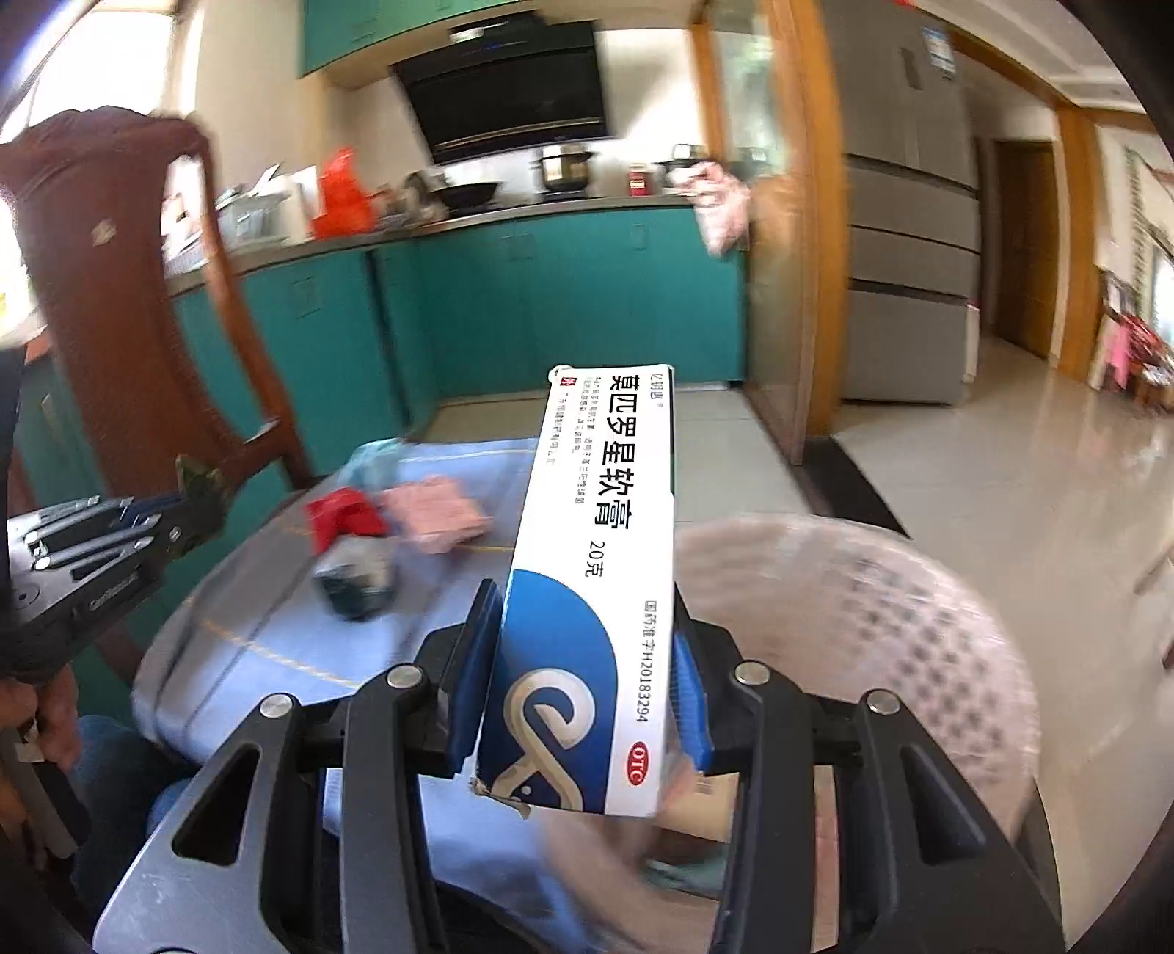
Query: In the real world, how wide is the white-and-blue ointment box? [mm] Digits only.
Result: 39
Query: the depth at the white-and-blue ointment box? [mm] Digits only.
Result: 104
